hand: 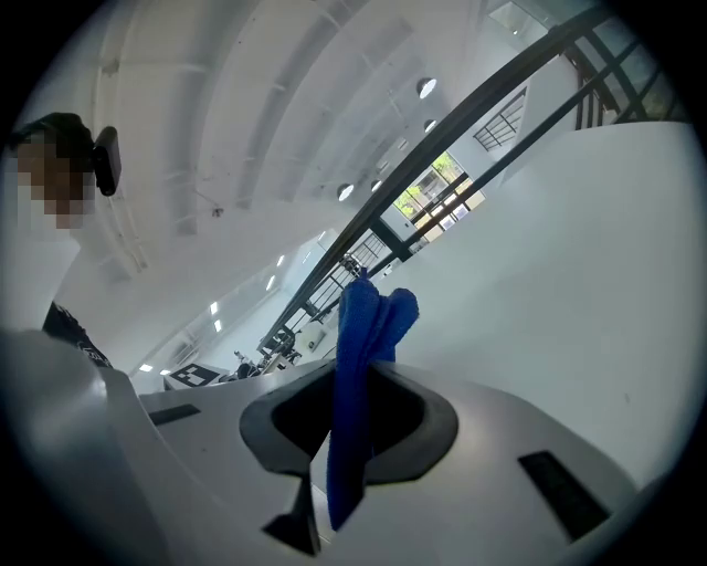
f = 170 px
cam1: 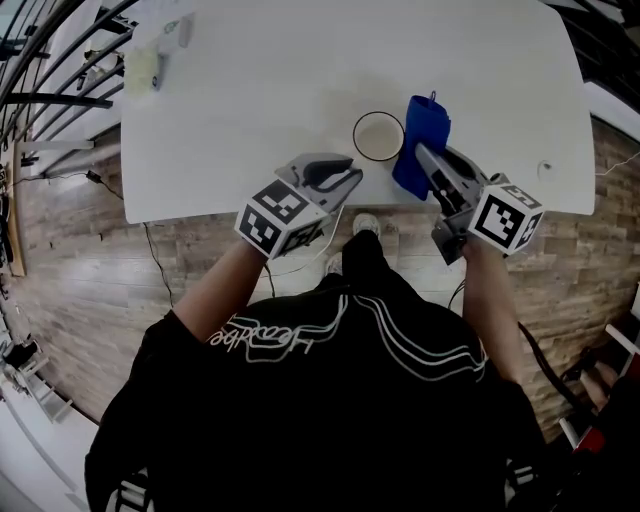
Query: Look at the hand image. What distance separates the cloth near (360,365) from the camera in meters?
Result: ~0.10 metres
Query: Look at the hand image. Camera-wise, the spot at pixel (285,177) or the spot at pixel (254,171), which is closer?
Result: the spot at pixel (254,171)
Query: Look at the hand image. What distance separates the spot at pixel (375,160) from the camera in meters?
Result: ~5.54 metres
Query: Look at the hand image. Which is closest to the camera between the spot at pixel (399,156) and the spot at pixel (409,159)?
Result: the spot at pixel (409,159)
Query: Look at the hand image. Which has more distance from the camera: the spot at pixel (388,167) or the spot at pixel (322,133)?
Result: the spot at pixel (388,167)
